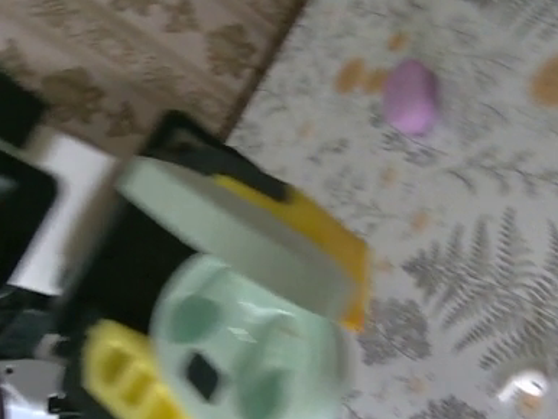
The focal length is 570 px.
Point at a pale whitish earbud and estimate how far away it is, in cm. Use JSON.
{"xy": [531, 382], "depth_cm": 31.7}
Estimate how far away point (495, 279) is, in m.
0.361
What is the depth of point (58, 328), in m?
0.179
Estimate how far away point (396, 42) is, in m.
0.502
